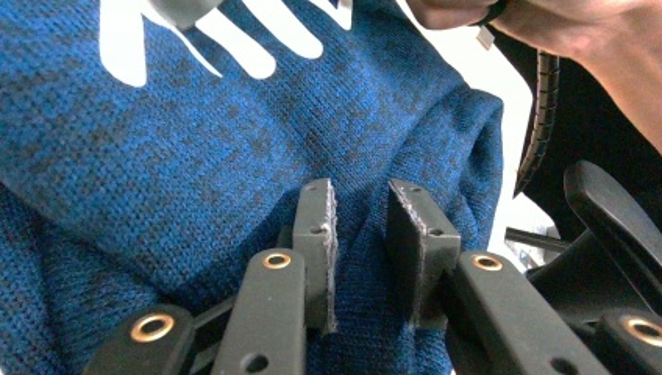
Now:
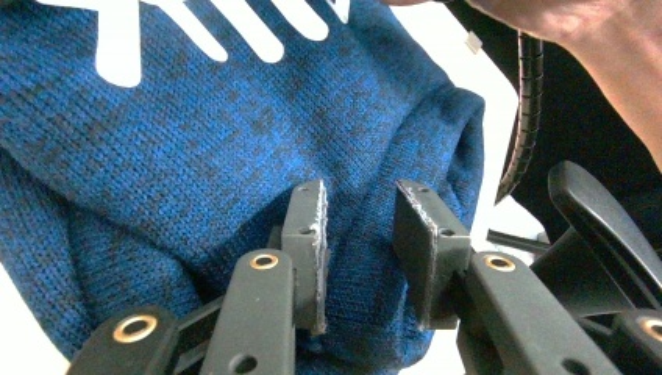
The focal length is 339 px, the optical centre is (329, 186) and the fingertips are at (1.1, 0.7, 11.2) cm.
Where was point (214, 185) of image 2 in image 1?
[218, 211]
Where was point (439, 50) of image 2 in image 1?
[451, 48]
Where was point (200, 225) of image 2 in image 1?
[202, 258]
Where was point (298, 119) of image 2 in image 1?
[293, 142]
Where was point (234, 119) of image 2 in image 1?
[235, 137]
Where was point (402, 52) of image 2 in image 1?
[409, 55]
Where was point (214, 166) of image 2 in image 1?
[217, 189]
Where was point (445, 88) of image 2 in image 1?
[459, 91]
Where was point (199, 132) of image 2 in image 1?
[201, 149]
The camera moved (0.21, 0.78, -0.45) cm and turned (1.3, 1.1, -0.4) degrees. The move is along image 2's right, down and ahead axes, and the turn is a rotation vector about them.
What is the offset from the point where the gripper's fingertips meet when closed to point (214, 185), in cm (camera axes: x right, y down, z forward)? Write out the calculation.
Same point in image 1: (218, 211)
Lens distortion: small
With the camera's turn undone = (218, 211) rotated by (-1.3, -1.1, 0.4) degrees = (210, 218)
Disparity in y = 218 − 185 = 33 px
Pixels from centre = 218 − 186 = 32 px
Depth = (focal length × move down − pixels from centre × move ahead) / disparity = (339 × 0.78 − 32 × (-0.45)) / 33 = (264.42 − (-14.4)) / 33 = 278.82 / 33 = 8.4 cm
Right of the camera = (x − centre x) × depth / focal length = (214 − 329) × 8.4 / 339 = -2.8 cm
Down from the camera = (y − centre y) × depth / focal length = (185 − 186) × 8.4 / 339 = 0.0 cm
From the fingertips = (right, down, depth) − fingertips = (-2.8, 0.0, 8.4) − (1.1, 0.7, 11.2) = (-3.9, -0.7, -2.8) cm
Between the fingers? maybe
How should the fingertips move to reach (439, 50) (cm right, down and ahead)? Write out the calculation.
Same point in image 1: (451, 48)
Lens distortion: small
With the camera's turn undone = (451, 48) rotated by (-1.3, -1.1, 0.4) degrees = (444, 59)
Disparity in y = 59 − 50 = 9 px, too small to triangulate
Depth ≈ 31.5 cm
Right of the camera = (x − centre x) × depth / focal length = (439 − 329) × 31.5 / 339 = 10.2 cm
Down from the camera = (y − centre y) × depth / focal length = (50 − 186) × 31.5 / 339 = -12.6 cm
From the fingertips = (right, down, depth) − fingertips = (10.2, -12.6, 31.5) − (1.1, 0.7, 11.2) = (9.1, -13.3, 20.3) cm
Between the fingers? no
